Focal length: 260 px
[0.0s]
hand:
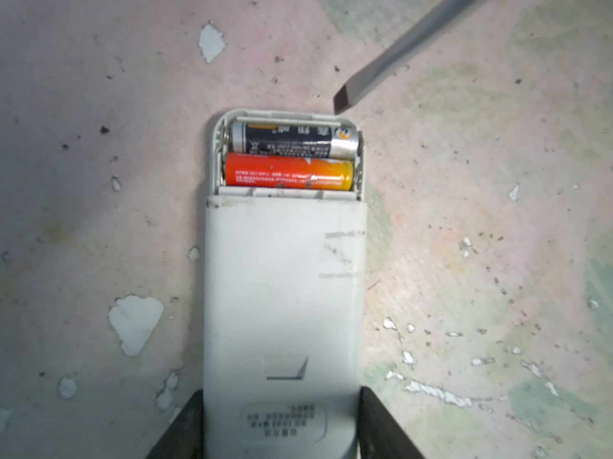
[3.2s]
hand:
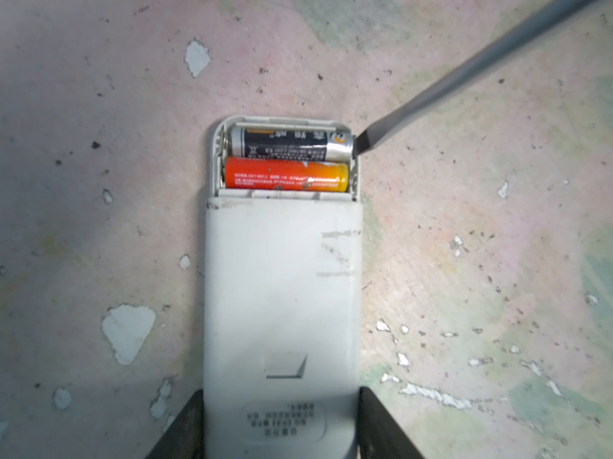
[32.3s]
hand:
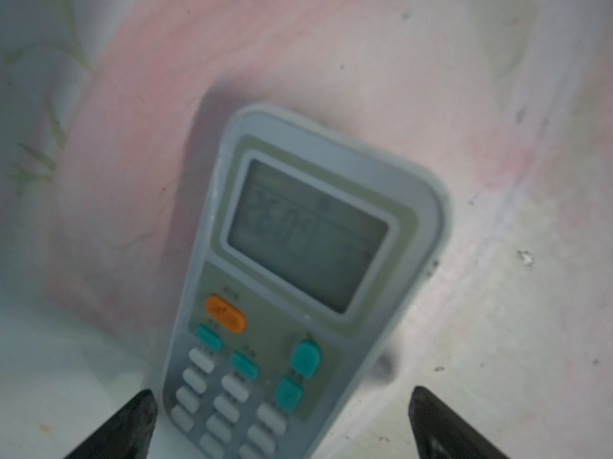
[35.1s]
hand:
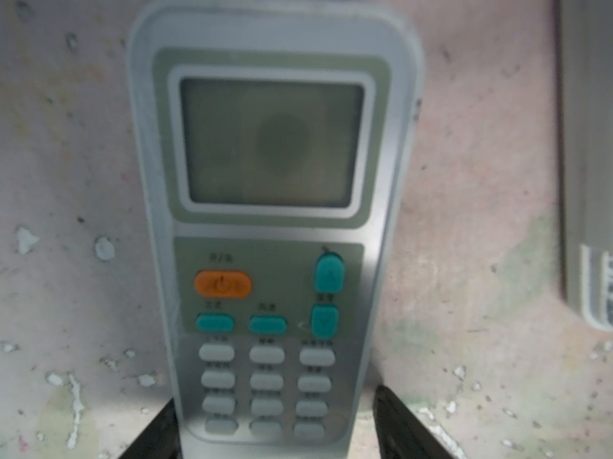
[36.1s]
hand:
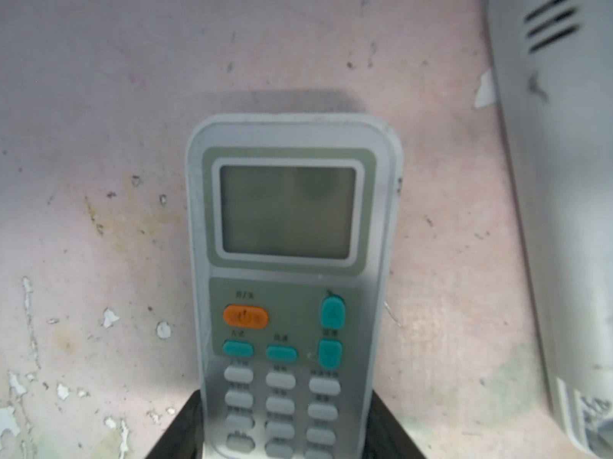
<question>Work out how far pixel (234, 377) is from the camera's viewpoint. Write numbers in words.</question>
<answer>Seventy-two millimetres.</answer>
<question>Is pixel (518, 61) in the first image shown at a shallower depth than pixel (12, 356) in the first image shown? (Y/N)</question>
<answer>N.</answer>
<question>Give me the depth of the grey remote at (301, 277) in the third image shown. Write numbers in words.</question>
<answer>Seventy-one millimetres.</answer>
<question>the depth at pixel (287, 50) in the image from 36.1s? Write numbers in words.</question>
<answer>Seventy-six millimetres.</answer>
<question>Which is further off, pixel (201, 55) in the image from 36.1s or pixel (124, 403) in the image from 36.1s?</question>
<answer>Pixel (124, 403) in the image from 36.1s.</answer>
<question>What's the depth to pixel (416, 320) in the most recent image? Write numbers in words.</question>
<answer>Eighty-eight millimetres.</answer>
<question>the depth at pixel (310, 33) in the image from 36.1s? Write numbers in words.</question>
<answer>Seventy-five millimetres.</answer>
